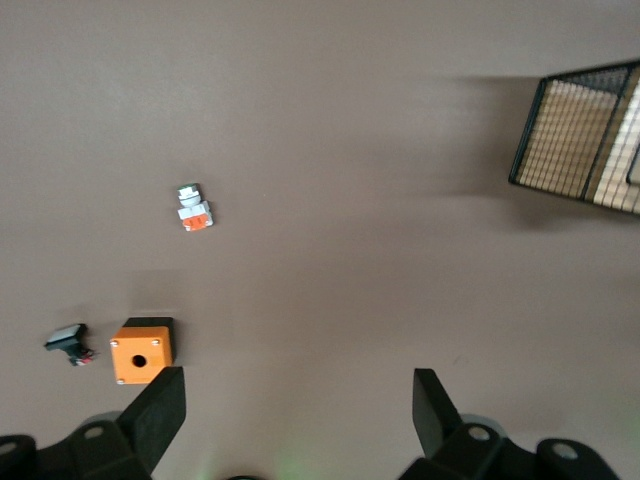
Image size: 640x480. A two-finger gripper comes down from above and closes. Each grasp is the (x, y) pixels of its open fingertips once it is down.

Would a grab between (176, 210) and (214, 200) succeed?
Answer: Yes

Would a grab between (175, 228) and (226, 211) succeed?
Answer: Yes

